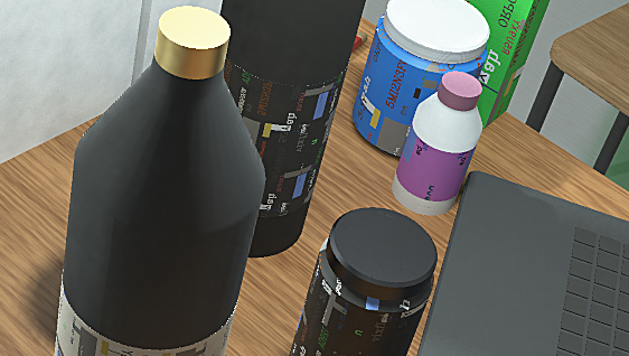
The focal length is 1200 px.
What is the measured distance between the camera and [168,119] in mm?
504

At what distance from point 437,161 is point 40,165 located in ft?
0.948

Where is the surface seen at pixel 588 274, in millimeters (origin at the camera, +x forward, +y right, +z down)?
(882, 200, 71)

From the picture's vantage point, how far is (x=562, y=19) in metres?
2.879

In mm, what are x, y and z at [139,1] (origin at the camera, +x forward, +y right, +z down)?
(879, -129, -130)

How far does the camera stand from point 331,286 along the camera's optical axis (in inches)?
27.17

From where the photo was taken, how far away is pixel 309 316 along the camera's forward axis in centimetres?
72.1

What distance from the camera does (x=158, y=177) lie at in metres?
0.510

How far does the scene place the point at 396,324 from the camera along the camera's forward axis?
69.5cm

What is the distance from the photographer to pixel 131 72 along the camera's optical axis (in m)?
0.923

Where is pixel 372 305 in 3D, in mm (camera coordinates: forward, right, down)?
(683, 33, 72)

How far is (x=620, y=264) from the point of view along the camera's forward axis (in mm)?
900

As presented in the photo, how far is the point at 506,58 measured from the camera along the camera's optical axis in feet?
3.161
